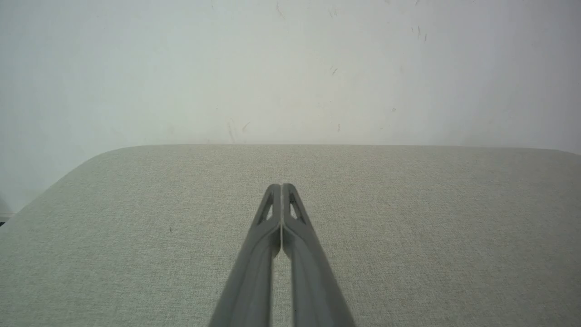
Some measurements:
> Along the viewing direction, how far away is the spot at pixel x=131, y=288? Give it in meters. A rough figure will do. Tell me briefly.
Along the camera's viewing axis, the spot at pixel x=131, y=288 is 0.18 m out.
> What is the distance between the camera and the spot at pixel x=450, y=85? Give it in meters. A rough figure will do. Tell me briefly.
The depth of the spot at pixel x=450, y=85 is 0.50 m.
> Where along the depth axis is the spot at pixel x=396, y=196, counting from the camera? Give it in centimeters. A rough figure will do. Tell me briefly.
Looking through the camera, the spot at pixel x=396, y=196 is about 28 cm away.
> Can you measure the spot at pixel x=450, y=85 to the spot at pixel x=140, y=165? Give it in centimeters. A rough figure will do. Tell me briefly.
Going straight from the spot at pixel x=450, y=85 to the spot at pixel x=140, y=165 covers 66 cm.
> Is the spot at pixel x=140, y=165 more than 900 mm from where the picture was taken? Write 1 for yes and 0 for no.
0
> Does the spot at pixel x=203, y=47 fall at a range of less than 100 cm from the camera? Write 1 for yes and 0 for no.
1
